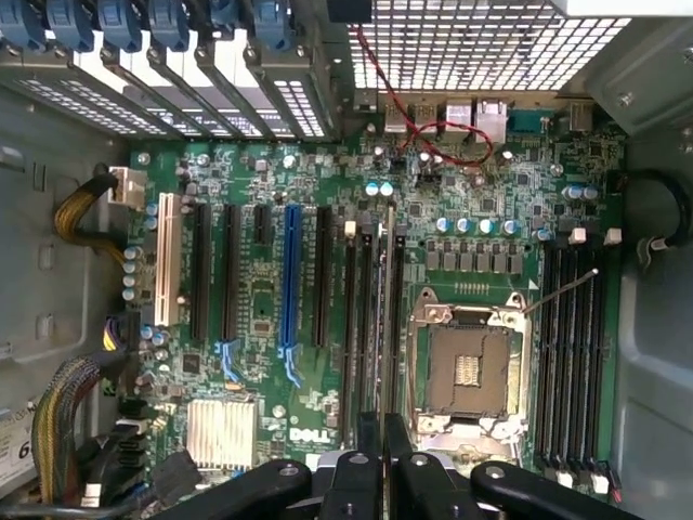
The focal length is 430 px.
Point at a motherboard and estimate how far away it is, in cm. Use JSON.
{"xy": [314, 286], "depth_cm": 27.6}
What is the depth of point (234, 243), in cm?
27.7
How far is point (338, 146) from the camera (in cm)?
27.9
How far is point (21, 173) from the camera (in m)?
0.213
